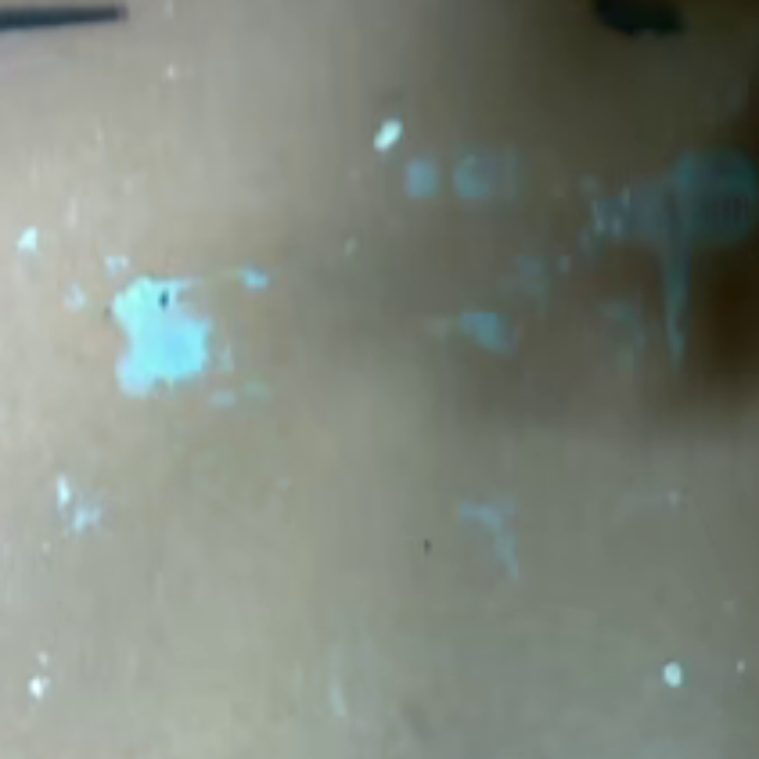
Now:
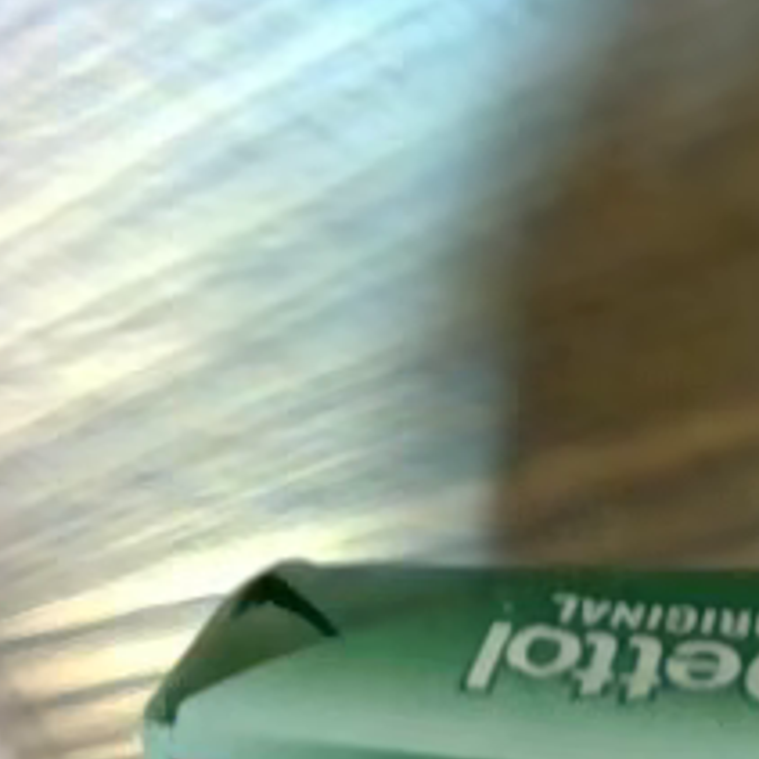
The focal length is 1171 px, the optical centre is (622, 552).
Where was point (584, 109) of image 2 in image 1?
out of view
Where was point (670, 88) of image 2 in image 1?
out of view
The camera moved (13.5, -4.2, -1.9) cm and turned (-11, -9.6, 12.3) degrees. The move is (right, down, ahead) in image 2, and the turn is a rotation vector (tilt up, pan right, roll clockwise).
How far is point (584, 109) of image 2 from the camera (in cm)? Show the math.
Same point in image 1: out of view, so can't triangulate
Depth ≈ 11.0 cm
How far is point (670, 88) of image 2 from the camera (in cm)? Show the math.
Same point in image 1: out of view, so can't triangulate
Depth ≈ 10.9 cm
